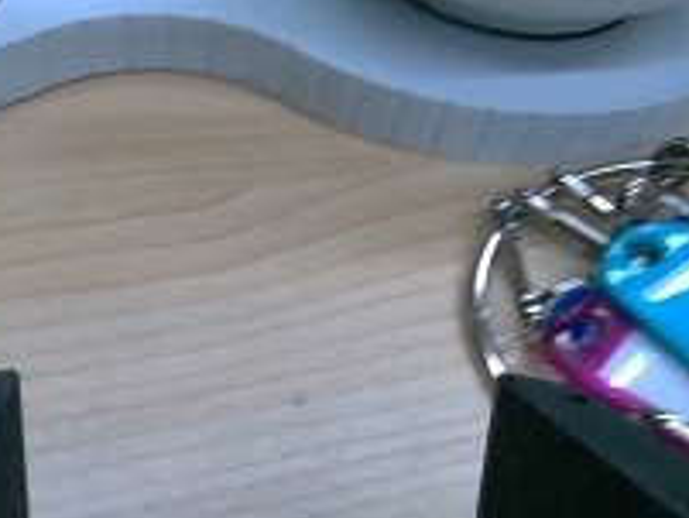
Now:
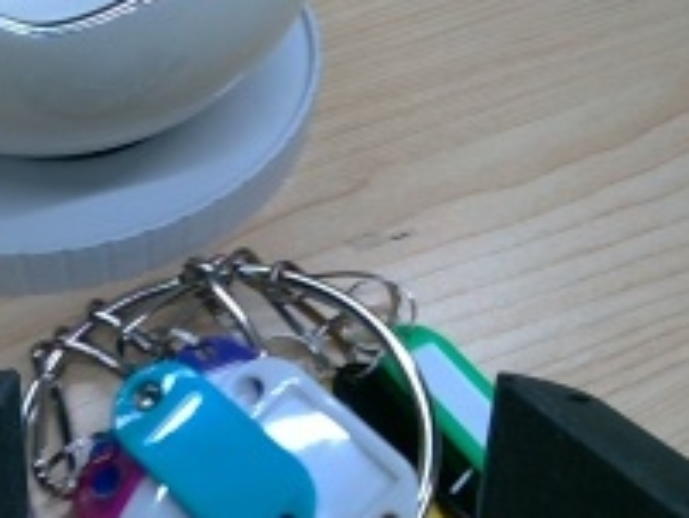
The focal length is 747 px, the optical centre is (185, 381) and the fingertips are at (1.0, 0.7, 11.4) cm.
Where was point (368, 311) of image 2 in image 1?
out of view
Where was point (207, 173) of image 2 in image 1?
[671, 70]
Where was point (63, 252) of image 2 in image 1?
[532, 116]
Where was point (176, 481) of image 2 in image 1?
[684, 339]
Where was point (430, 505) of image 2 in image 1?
out of view
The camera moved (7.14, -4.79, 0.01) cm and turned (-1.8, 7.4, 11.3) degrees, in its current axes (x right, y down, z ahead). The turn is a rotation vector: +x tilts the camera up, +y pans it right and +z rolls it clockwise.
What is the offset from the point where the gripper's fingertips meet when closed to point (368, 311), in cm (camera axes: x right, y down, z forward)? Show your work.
Same point in image 1: out of view, so can't triangulate
Estimated depth ≈ 16.4 cm
Right of the camera = (x - centre x) · depth / focal length = (368 - 185) · 16.4 / 747 = 4.0 cm
Down from the camera = (y - centre y) · depth / focal length = (311 - 381) · 16.4 / 747 = -1.5 cm
Offset = (right, down, depth) - fingertips = (4.0, -1.5, 16.4) - (1.0, 0.7, 11.4) = (3.0, -2.2, 5.0) cm
Between the fingers? no
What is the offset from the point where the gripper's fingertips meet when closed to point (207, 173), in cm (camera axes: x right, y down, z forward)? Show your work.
Same point in image 1: (671, 70)
Lens distortion: small
Corrected for the turn = (671, 70) rotated by (1.8, -7.4, -11.3) degrees = (483, -12)
Disparity in x = 483 - 207 = 276 px
Pixels from centre = 483 - 185 = 298 px
Depth = (focal length · move right - pixels from centre · move ahead) / disparity = (747 · 7.14 - 298 · 0.01) / 276 = (5333.58 - 2.98) / 276 = 5330.6 / 276 = 19.3 cm
Right of the camera = (x - centre x) · depth / focal length = (207 - 185) · 19.3 / 747 = 0.6 cm
Down from the camera = (y - centre y) · depth / focal length = (173 - 381) · 19.3 / 747 = -5.4 cm
Offset = (right, down, depth) - fingertips = (0.6, -5.4, 19.3) - (1.0, 0.7, 11.4) = (-0.4, -6.1, 7.9) cm
Between the fingers? no
